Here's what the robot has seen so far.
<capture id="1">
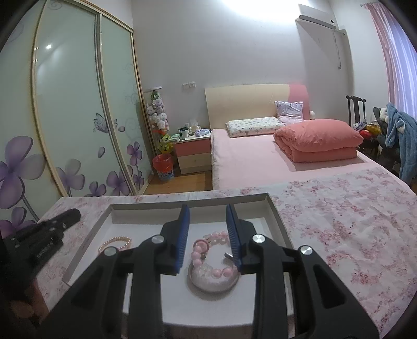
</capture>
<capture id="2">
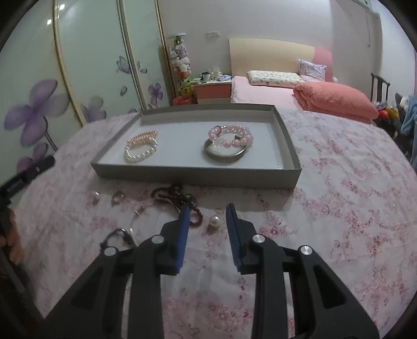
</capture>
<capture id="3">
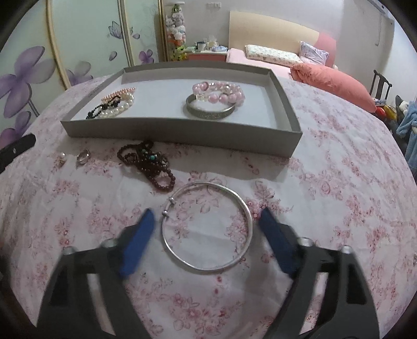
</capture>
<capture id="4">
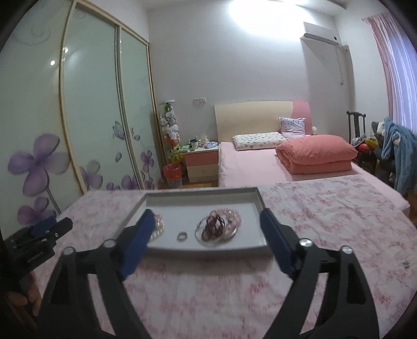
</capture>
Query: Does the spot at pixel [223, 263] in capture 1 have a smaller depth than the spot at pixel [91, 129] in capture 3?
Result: Nope.
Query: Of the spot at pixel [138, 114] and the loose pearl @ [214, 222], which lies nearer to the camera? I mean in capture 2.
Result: The loose pearl @ [214, 222].
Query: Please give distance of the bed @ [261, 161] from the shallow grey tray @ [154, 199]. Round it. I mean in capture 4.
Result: 1.2 meters.
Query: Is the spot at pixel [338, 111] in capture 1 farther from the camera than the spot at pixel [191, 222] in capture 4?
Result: Yep.
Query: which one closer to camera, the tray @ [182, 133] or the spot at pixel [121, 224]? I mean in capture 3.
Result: The spot at pixel [121, 224].
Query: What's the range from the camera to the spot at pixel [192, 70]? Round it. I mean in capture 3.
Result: 0.3 meters.
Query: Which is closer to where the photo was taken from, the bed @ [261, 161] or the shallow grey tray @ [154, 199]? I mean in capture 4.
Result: The shallow grey tray.
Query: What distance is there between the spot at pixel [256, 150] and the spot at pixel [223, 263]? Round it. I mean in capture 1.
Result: 1.2 meters.
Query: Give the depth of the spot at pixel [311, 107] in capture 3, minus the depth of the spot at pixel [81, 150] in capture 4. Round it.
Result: -0.7 meters.
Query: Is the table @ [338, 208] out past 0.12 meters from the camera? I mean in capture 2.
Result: Yep.
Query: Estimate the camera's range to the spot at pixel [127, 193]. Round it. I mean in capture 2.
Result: 0.2 meters.
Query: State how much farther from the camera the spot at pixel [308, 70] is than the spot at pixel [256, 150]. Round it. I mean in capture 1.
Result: 0.4 meters.
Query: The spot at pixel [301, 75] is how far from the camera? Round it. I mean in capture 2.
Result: 1.5 meters.
